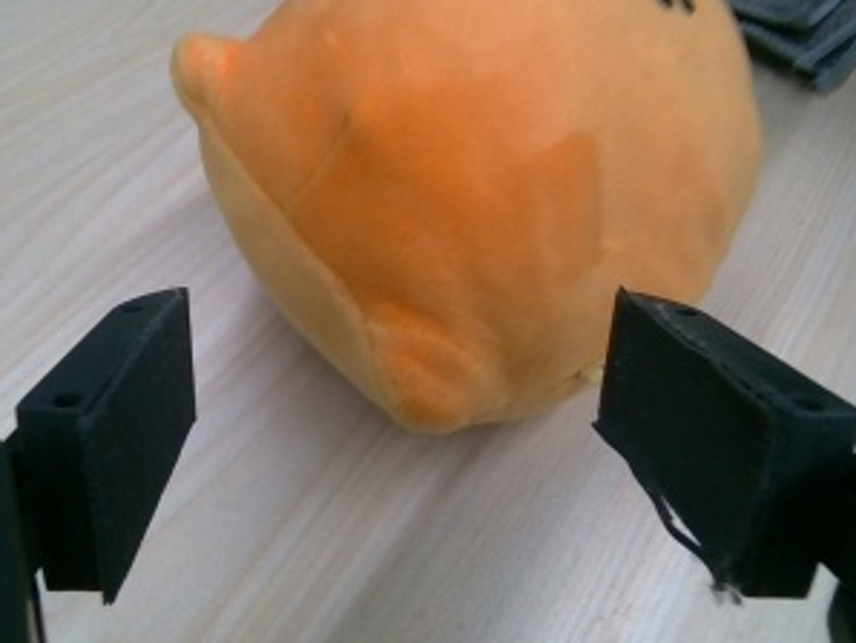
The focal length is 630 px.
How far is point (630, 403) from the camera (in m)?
0.095
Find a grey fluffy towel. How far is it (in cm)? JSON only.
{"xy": [811, 1], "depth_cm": 29.5}
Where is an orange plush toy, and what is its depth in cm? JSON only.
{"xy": [478, 119], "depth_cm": 12.3}
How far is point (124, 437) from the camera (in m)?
0.074
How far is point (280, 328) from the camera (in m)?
0.200
